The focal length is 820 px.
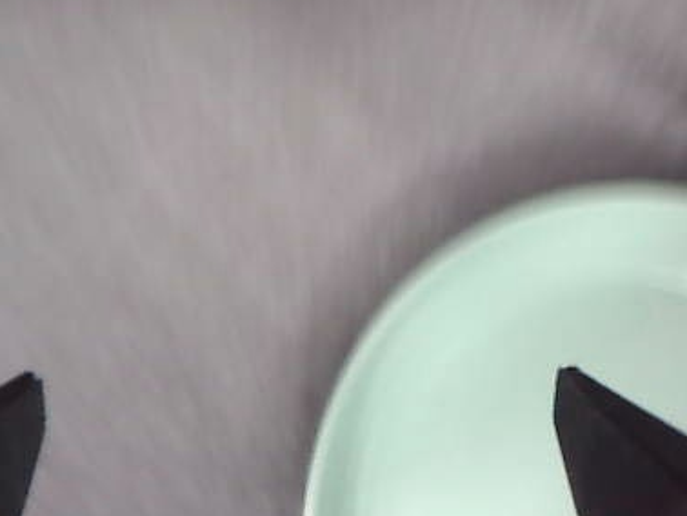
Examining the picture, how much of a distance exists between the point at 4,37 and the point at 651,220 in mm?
214

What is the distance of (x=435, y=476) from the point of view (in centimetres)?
25.8

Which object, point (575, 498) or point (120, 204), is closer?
point (575, 498)

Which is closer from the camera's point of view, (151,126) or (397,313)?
(397,313)

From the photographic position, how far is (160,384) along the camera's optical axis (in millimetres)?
259

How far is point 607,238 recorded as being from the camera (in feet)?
0.846

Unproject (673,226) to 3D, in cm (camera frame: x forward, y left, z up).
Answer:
(25.7, -10.0, 1.0)

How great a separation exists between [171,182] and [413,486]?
121 millimetres

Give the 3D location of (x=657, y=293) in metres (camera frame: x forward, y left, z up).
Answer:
(0.265, -0.098, -0.011)

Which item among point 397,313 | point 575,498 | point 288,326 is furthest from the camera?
point 288,326

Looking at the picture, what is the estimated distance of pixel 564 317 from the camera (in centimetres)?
26.3

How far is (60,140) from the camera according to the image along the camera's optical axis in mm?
261

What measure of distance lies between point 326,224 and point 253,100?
1.87 inches

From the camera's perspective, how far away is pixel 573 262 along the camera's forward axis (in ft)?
0.852

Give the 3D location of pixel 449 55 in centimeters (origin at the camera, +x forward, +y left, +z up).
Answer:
(27.2, -3.5, 6.8)

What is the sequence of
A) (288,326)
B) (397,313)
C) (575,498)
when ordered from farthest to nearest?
(288,326) > (397,313) > (575,498)

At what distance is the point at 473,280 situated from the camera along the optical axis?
0.831ft

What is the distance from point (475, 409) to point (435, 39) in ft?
0.396

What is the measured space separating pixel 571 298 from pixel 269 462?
0.107 m

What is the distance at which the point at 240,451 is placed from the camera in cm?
25.9

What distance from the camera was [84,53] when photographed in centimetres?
26.3

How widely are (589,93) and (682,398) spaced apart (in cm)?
10.1
